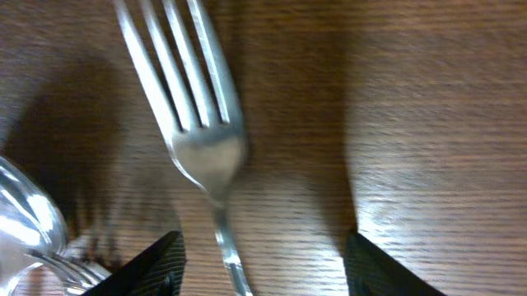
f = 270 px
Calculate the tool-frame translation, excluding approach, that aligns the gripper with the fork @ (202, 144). To center the fork @ (202, 144) on the tool axis, the gripper moves 1.9 centimeters left and 3.6 centimeters up.
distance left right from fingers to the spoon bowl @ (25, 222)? Roughly 7.9 centimeters left for the spoon bowl @ (25, 222).
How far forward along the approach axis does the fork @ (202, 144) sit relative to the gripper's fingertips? Still 0.6 centimeters.
